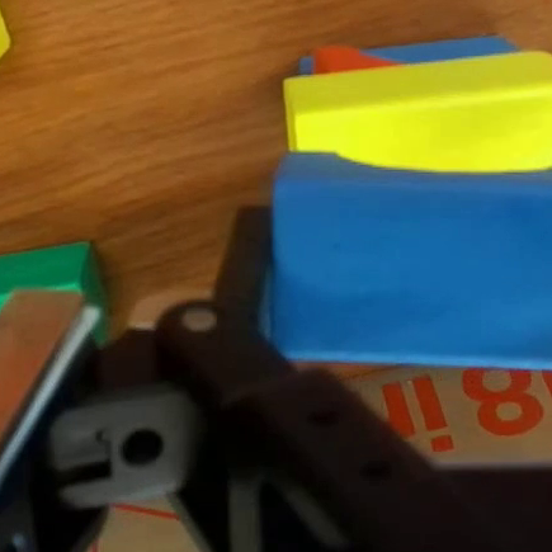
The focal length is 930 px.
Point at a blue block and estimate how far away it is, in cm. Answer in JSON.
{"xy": [442, 269], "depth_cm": 14.6}
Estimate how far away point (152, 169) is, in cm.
28.7
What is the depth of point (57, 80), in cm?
27.6
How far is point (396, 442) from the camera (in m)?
0.090
